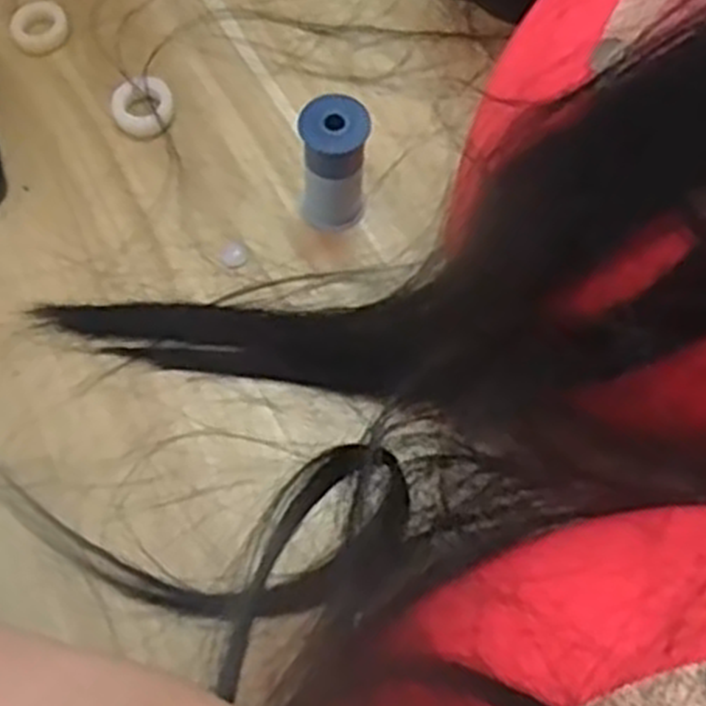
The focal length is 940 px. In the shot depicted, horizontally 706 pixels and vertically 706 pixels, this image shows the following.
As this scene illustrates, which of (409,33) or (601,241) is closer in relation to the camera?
(601,241)

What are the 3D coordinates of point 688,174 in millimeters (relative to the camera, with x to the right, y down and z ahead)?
(76, -42, 220)

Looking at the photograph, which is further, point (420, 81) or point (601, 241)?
point (420, 81)

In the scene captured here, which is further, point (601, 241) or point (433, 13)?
point (433, 13)

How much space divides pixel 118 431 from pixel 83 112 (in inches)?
4.93

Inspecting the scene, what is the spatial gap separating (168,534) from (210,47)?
18.6 cm

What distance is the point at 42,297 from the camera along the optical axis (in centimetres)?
31.3

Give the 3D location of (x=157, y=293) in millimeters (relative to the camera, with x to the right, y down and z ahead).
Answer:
(-67, -21, 316)

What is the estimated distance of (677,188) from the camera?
0.728 ft

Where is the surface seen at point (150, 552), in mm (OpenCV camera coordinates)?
(-61, 58, 285)

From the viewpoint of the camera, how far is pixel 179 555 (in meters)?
0.284

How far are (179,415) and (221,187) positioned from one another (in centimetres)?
8.5

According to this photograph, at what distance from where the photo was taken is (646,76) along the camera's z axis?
0.219 meters

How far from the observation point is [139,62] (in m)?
0.346

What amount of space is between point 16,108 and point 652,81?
0.237 meters

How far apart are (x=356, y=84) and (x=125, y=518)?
0.178m

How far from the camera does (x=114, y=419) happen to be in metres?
0.297

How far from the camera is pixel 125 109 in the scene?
1.109 feet

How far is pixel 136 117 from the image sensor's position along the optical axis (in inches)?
13.28

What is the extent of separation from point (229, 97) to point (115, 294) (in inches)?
3.52

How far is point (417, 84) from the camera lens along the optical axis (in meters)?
0.350
